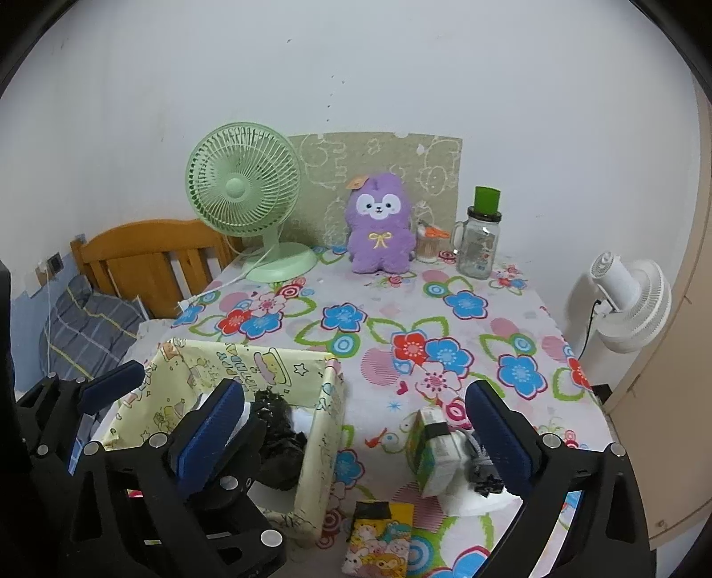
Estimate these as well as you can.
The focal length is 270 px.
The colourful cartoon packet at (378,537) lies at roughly 16.2 centimeters from the camera.
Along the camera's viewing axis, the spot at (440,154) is 53.4 centimeters out.
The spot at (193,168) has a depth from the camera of 38.1 centimeters.
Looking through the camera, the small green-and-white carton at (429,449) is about 19.6 centimeters away.
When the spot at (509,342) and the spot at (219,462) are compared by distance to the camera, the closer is the spot at (219,462).
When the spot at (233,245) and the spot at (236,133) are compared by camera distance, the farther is the spot at (233,245).
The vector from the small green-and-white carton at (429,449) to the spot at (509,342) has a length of 26.5 centimeters.
